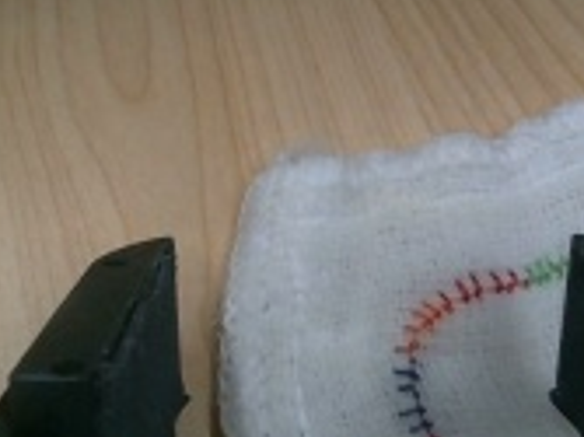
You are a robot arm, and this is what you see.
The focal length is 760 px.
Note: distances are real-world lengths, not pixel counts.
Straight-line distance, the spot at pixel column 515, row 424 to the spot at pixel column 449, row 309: 2.0 centimetres.
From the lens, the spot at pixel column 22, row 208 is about 12.2 centimetres away.
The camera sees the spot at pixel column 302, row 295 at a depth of 11.8 centimetres.
